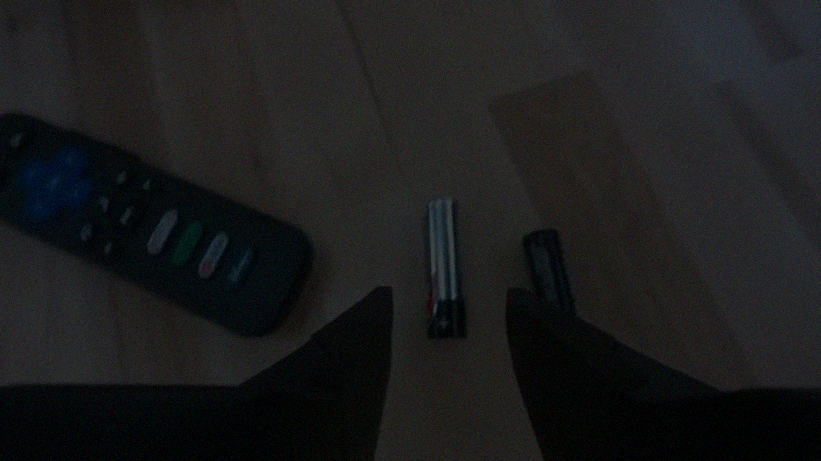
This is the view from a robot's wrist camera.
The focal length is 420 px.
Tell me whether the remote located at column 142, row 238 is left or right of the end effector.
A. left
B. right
A
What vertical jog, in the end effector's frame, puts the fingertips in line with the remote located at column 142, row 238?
up 0.6 cm
